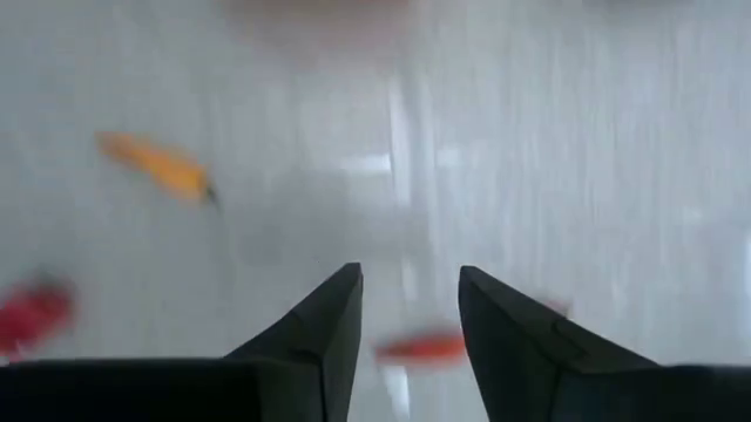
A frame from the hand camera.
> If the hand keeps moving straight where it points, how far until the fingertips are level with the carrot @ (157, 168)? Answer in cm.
9.1 cm
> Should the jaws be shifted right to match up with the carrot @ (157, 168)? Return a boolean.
false
